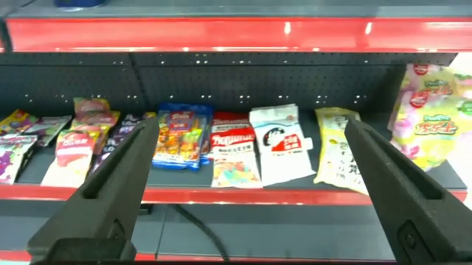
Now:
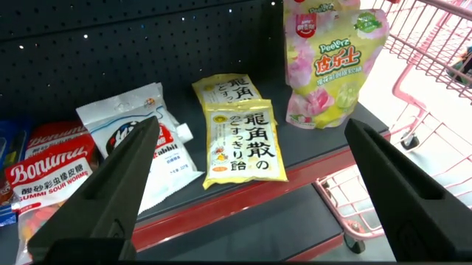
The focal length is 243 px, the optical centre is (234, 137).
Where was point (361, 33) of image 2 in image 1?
[462, 114]
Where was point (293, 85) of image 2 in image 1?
[394, 135]
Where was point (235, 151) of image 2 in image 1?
[340, 166]
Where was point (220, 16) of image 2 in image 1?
[354, 72]
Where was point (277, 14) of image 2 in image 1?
[398, 76]
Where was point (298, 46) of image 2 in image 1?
[407, 112]
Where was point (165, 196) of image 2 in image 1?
[290, 178]
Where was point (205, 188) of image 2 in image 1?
[314, 182]
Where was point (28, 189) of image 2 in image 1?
[221, 150]
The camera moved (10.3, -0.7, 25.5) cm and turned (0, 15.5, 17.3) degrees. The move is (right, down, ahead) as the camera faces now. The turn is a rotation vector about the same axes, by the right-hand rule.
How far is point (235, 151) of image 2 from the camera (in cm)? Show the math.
Same point in image 1: (340, 166)
Lens distortion: small
Corrected for the turn = (340, 166) rotated by (0, -15.5, -17.3) degrees = (273, 143)
Parallax in x = 273 − 235 = 38 px
Pixels from centre = 273 − 234 = 39 px
Depth = (focal length × move right − pixels from centre × move ahead) / parallax = (243 × 10.3 − 39 × 25.5) / 38 = (2502.9 − 994.5) / 38 = 1508.4 / 38 = 39.7 cm
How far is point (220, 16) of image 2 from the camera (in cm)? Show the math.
Same point in image 1: (354, 72)
Lens distortion: small
Corrected for the turn = (354, 72) rotated by (0, -15.5, -17.3) degrees = (259, 56)
Parallax in y = 56 − 16 = 40 px
Pixels from centre = 56 − 137 = -81 px
Depth = (focal length × move down − pixels from centre × move ahead) / parallax = (243 × (-0.7) − (-81) × 25.5) / 40 = (-170.1 − (-2065.5)) / 40 = 1895.4 / 40 = 47.4 cm
